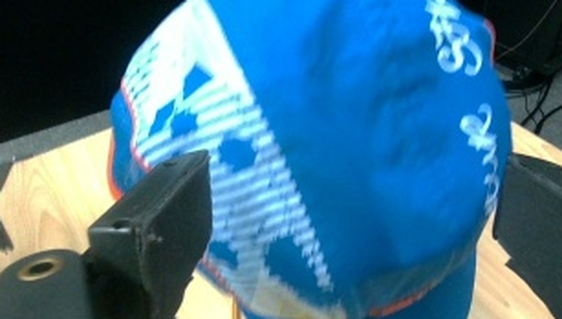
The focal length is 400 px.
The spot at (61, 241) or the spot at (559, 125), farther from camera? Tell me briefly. the spot at (559, 125)
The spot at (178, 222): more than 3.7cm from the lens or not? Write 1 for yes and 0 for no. 1
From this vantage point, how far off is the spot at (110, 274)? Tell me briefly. 6.9cm.
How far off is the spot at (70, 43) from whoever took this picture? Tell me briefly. It's roughly 112.7cm from the lens.
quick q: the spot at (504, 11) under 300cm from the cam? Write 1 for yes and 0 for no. 1
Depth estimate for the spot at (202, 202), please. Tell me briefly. 9.1cm from the camera.
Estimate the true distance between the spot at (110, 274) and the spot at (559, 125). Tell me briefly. Looks like 158.9cm.
